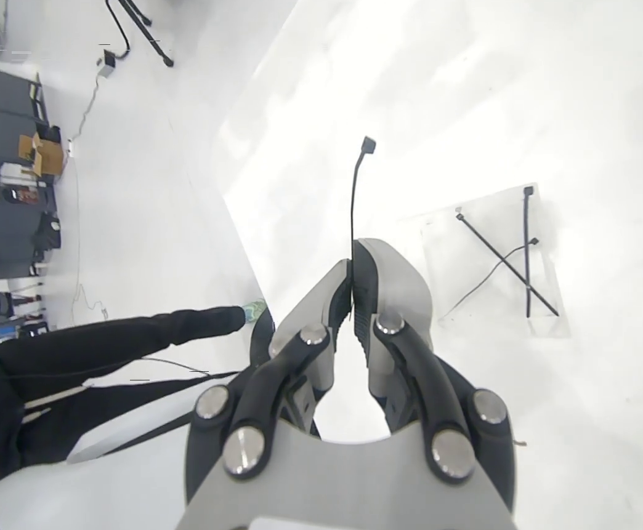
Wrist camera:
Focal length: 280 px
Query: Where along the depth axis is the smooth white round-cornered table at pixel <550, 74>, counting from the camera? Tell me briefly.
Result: Roughly 16.5 cm from the viewpoint.
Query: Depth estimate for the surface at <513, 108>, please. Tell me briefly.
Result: 18.0 cm or so.
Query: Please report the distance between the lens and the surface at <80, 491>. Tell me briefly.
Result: 27.8 cm from the camera.
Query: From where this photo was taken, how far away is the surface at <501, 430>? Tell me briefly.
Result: Looks like 6.0 cm.
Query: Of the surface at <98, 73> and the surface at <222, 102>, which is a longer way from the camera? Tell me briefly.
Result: The surface at <98, 73>, by depth.
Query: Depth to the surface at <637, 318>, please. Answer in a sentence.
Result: It's about 14.7 cm away.
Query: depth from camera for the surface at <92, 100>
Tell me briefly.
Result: Roughly 281.6 cm.
